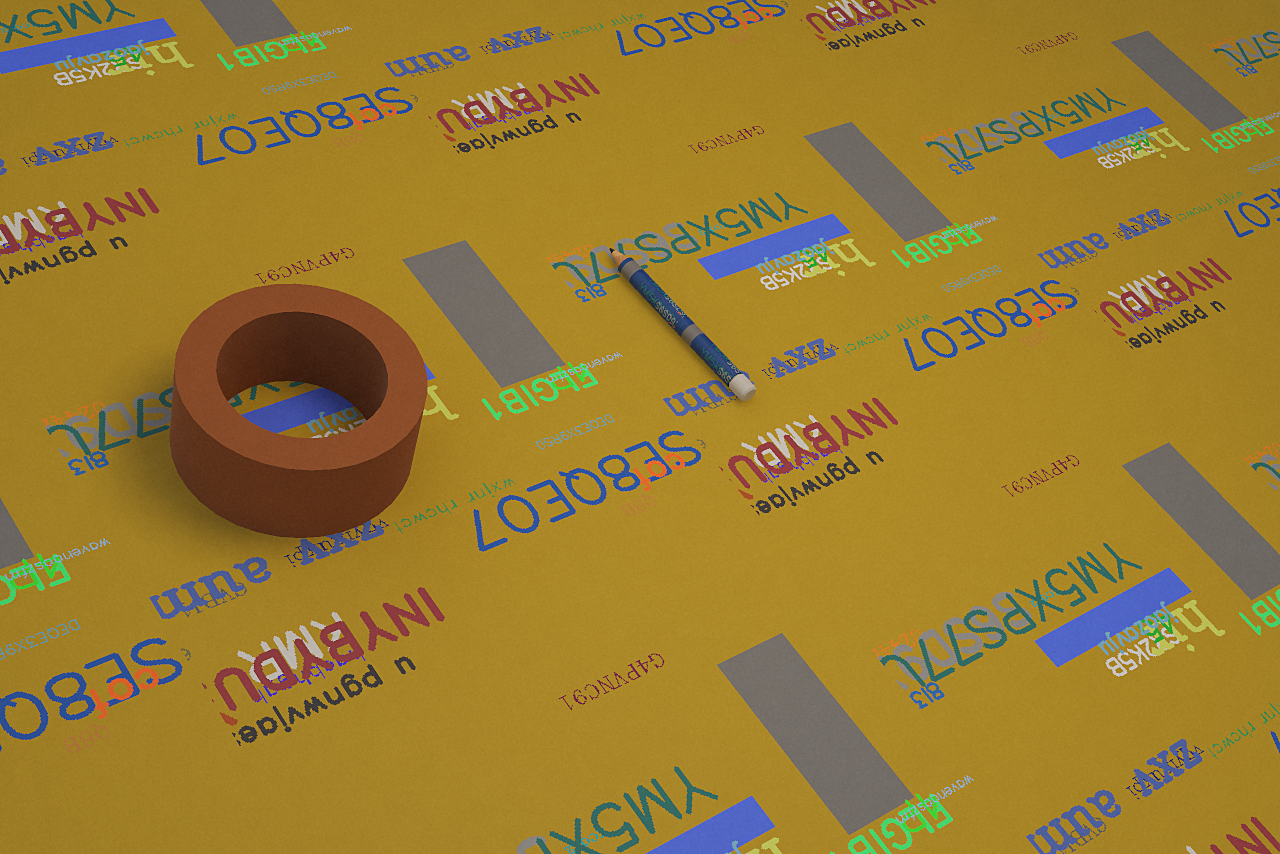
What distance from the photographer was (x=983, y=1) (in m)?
1.245

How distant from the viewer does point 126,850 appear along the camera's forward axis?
2.332ft

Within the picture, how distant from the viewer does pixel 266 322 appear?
2.780 ft

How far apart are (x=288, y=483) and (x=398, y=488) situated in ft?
0.218

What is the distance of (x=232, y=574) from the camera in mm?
805

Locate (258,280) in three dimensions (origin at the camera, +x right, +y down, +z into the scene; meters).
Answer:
(-0.190, -0.073, 0.923)

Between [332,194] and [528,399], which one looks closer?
[528,399]

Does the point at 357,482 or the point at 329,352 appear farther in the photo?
the point at 329,352

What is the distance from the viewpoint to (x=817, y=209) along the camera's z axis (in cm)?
106.1

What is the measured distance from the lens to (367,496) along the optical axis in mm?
824

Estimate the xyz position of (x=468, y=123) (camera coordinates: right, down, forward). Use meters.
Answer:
(-0.096, -0.171, 1.039)

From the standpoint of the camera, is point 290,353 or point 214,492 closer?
point 214,492

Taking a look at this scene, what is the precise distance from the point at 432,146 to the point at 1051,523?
39.1cm

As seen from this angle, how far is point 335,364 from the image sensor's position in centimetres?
87.3

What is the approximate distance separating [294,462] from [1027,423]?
0.403m

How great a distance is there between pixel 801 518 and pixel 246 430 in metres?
0.273

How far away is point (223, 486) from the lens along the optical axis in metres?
0.808

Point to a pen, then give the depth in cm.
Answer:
(684, 327), 95.9 cm
